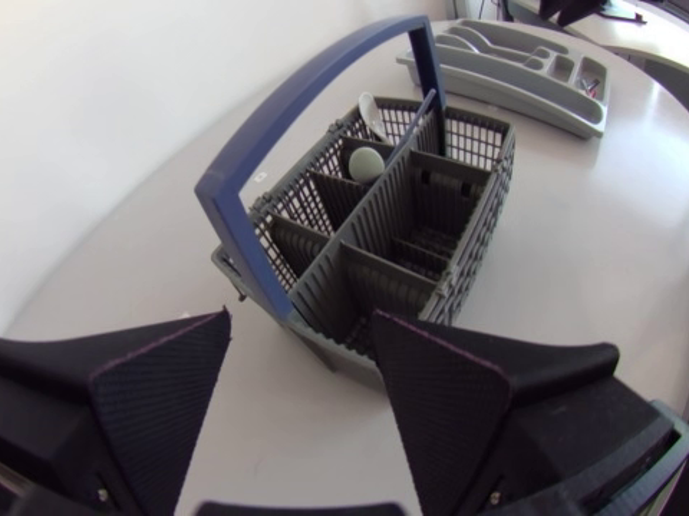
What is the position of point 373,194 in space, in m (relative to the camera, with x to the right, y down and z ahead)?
(0.021, -0.044, 0.223)

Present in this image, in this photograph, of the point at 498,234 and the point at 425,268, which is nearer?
the point at 425,268

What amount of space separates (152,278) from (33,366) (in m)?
0.412

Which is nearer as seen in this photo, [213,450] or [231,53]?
[213,450]

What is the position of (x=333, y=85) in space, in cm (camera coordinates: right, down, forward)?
(-1.3, -34.3, 58.4)

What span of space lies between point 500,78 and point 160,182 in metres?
0.644

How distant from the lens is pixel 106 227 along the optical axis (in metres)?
0.503

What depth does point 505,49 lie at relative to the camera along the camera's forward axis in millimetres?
496

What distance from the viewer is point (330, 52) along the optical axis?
0.144 meters

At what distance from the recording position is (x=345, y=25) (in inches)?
28.91

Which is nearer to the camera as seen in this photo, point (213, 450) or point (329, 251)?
point (329, 251)

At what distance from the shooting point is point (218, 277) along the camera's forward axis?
36.3 cm

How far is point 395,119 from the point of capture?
295mm

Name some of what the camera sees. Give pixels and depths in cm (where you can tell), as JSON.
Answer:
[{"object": "grey cutlery basket", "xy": [406, 237]}, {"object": "blue handle", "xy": [300, 101], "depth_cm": 12.7}, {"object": "bench", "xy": [134, 258], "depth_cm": 42.5}]

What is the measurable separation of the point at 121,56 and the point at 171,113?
0.551 ft

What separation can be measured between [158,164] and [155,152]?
0.027 meters

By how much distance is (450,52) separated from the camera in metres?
0.470

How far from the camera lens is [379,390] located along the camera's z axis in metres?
0.252
